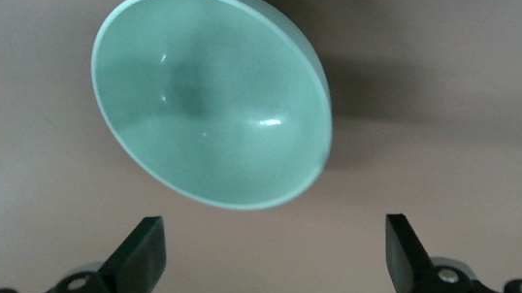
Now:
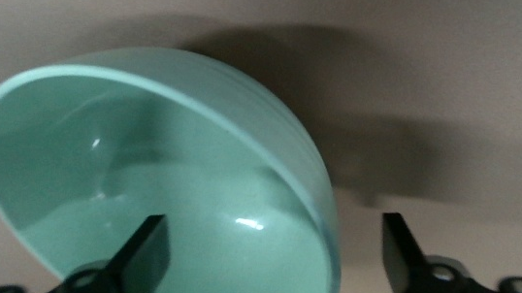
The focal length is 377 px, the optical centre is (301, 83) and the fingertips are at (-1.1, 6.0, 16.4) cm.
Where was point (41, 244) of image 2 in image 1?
[128, 140]
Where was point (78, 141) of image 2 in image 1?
[152, 57]
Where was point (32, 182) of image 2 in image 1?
[123, 96]
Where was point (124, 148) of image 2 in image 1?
[183, 61]
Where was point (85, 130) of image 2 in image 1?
[158, 47]
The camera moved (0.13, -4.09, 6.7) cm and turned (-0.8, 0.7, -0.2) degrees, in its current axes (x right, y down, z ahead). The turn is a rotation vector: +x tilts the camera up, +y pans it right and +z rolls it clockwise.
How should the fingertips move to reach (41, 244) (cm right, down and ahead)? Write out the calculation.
Match in image 1: (128, 140)
Lens distortion: small
With the camera's turn undone = (128, 140) rotated by (0.8, -0.7, 0.2) degrees = (123, 134)
Disparity in y = 134 − 244 = -110 px
Pixels from centre = 134 − 83 = 51 px
Depth = (focal length × move down − pixels from centre × move ahead) ÷ disparity = (377 × (-4.09) − 51 × 6.7) ÷ (-110) = (-1541.93 − 341.7) ÷ (-110) = -1883.63 ÷ (-110) = 17.1 cm
Right of the camera ≈ -12.0 cm
Down from the camera ≈ 7.4 cm
From the fingertips = (right, down, depth) − fingertips = (-12.0, 7.4, 17.1) − (-1.1, 6.0, 16.4) = (-10.9, 1.4, 0.7) cm
Would closing now pinch that exact spot? no
